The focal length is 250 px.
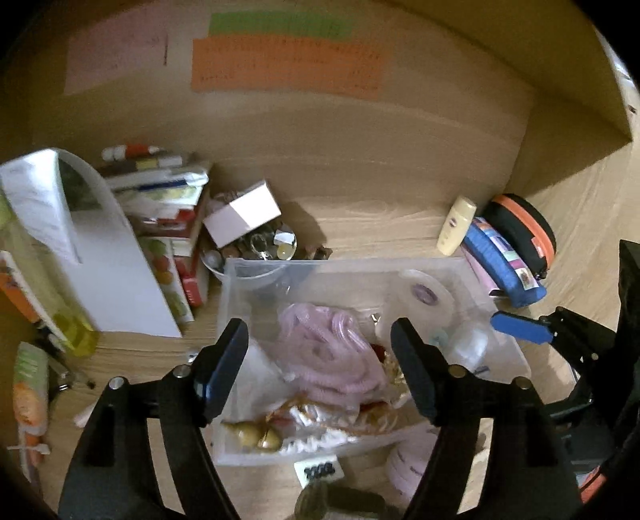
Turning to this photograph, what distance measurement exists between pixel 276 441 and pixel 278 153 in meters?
0.270

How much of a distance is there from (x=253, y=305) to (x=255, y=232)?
0.076m

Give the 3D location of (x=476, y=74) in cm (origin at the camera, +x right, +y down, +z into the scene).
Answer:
(22.0, -25.9, 21.8)

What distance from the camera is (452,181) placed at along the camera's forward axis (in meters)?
0.338

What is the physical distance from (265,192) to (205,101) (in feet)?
0.406

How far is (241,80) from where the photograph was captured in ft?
0.629

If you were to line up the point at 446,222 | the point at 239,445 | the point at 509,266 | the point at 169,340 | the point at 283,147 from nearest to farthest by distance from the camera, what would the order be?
the point at 239,445 → the point at 169,340 → the point at 283,147 → the point at 509,266 → the point at 446,222

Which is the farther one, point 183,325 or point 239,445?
point 183,325

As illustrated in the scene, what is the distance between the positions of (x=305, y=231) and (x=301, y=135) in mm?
132

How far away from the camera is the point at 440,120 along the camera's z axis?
0.872 feet

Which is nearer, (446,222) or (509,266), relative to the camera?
(509,266)

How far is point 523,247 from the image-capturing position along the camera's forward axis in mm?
286

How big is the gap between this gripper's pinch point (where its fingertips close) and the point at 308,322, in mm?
71

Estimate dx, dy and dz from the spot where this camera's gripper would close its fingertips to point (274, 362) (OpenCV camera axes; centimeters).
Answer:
(-3.0, 3.4, 2.0)

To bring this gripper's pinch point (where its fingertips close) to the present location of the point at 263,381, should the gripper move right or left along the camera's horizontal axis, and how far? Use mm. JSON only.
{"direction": "left", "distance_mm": 37}

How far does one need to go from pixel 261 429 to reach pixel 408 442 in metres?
0.131

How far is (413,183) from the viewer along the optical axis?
1.073 ft

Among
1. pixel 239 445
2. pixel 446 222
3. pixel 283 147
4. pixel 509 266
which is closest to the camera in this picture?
pixel 239 445

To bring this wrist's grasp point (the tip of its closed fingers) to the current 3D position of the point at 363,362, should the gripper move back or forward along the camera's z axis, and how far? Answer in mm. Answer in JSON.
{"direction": "forward", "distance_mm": 33}

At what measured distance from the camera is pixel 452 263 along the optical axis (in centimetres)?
25.3

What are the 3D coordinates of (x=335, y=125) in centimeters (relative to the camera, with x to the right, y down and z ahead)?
(1.8, -15.1, 25.1)

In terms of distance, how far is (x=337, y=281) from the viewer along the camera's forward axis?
24.0cm

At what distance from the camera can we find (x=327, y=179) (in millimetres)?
296

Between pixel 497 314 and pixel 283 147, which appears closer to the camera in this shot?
pixel 497 314

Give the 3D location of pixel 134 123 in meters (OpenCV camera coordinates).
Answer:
(-0.201, -0.146, 0.179)

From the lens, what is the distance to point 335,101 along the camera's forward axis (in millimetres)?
231

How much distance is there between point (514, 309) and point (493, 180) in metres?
0.230
